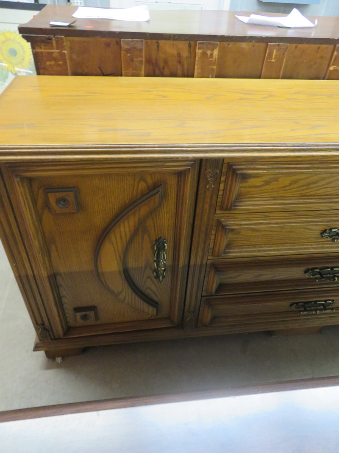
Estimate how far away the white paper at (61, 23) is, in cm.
91.5
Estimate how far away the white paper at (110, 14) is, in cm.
108.5
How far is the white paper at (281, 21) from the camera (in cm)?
111.4
